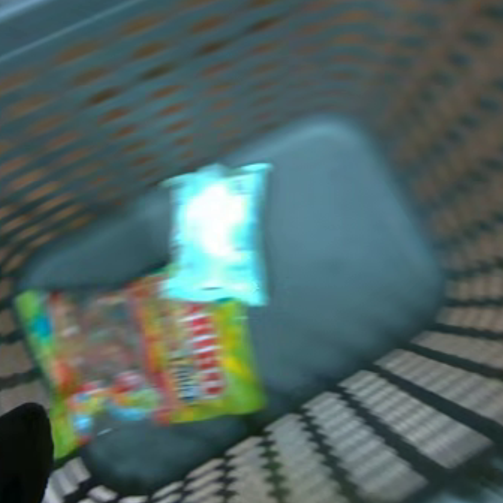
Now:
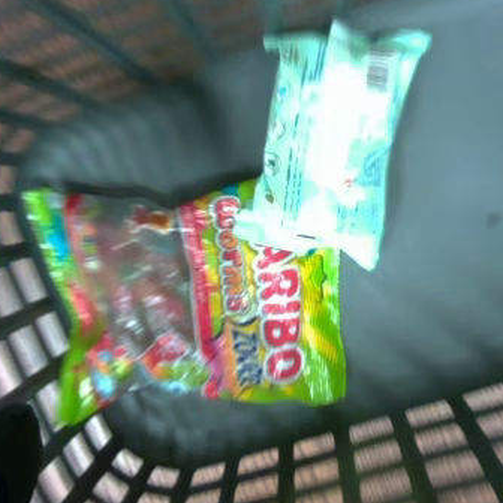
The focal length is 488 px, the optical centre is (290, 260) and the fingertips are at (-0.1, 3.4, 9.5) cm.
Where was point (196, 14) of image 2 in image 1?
[122, 165]
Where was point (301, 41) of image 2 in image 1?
[188, 176]
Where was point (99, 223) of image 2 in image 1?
[73, 304]
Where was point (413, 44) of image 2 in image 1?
[259, 168]
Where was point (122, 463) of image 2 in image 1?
[98, 493]
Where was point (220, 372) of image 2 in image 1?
[166, 395]
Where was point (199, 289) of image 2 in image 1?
[146, 339]
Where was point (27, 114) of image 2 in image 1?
[22, 241]
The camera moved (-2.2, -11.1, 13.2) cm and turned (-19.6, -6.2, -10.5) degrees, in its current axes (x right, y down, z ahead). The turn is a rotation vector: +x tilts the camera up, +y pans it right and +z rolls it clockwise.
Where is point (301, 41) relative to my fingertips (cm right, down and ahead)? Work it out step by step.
Same point in image 1: (188, 176)
Lens distortion: small
With the camera's turn undone = (188, 176) rotated by (19.6, 6.2, 10.5) degrees = (268, -26)
Parallax in y = -26 - 41 = -67 px
Pixels from centre = -26 - 260 = -286 px
Depth = (focal length × move down - pixels from centre × move ahead) / parallax = (488 × (-11.1) - (-286) × 13.2) / (-67) = (-5416.8 - (-3775.2)) / (-67) = -1641.6 / (-67) = 24.5 cm
Right of the camera = (x - centre x) × depth / focal length = (301 - 290) × 24.5 / 488 = 0.6 cm
Down from the camera = (y - centre y) × depth / focal length = (41 - 260) × 24.5 / 488 = -11.0 cm
Offset = (right, down, depth) - fingertips = (0.6, -11.0, 24.5) - (-0.1, 3.4, 9.5) = (0.7, -14.4, 15.0) cm
Between the fingers? no
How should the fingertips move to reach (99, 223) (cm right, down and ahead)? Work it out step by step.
Same point in image 1: (73, 304)
Lens distortion: small
With the camera's turn undone = (73, 304) rotated by (19.6, 6.2, 10.5) degrees = (137, 100)
Parallax in y = 100 - 223 = -123 px
Pixels from centre = 100 - 260 = -160 px
Depth = (focal length × move down - pixels from centre × move ahead) / parallax = (488 × (-11.1) - (-160) × 13.2) / (-123) = (-5416.8 - (-2112)) / (-123) = -3304.8 / (-123) = 26.9 cm
Right of the camera = (x - centre x) × depth / focal length = (99 - 290) × 26.9 / 488 = -10.5 cm
Down from the camera = (y - centre y) × depth / focal length = (223 - 260) × 26.9 / 488 = -2.0 cm
Offset = (right, down, depth) - fingertips = (-10.5, -2.0, 26.9) - (-0.1, 3.4, 9.5) = (-10.4, -5.4, 17.4) cm
Between the fingers? no
